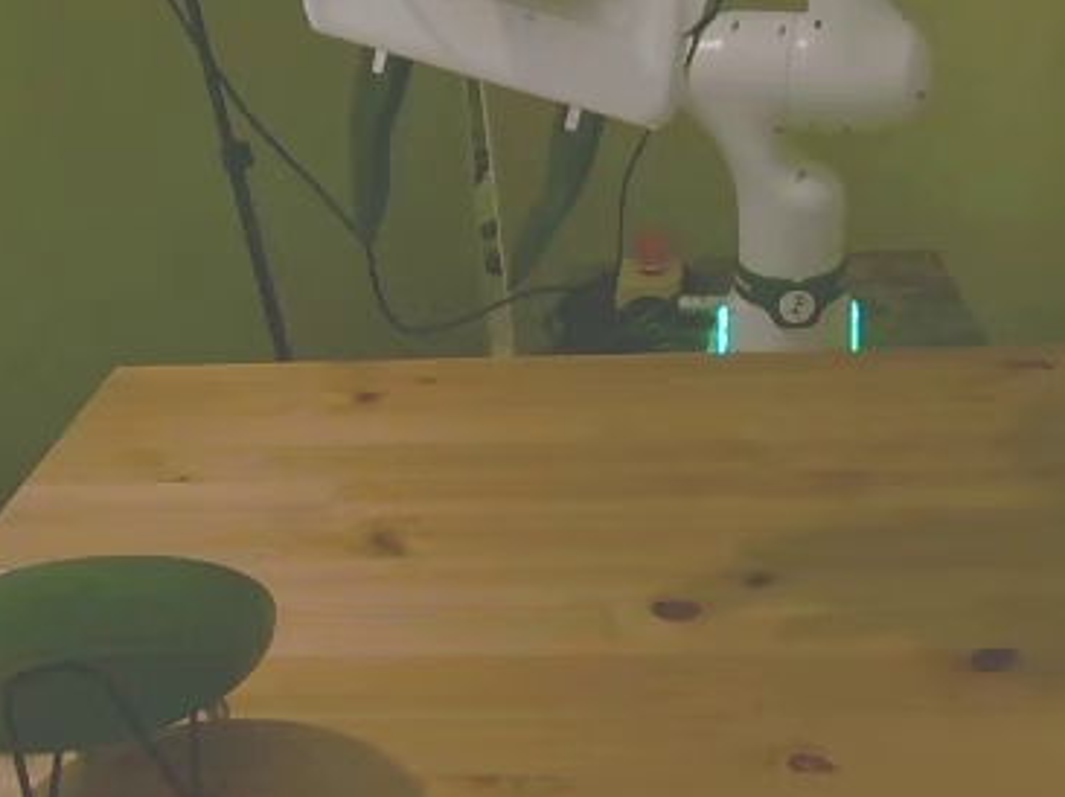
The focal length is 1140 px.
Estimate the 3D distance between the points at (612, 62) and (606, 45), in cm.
0.9
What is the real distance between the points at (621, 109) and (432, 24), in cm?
10.7
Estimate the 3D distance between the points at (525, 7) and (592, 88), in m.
0.05
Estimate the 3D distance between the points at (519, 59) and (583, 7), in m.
0.04
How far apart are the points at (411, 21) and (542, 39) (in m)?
0.07
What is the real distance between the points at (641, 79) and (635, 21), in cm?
2.7
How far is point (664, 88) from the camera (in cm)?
55.7
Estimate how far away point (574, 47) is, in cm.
56.1
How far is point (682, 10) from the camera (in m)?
0.55
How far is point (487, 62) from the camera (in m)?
0.57
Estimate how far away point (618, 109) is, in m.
0.56
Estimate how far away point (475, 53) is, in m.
0.57
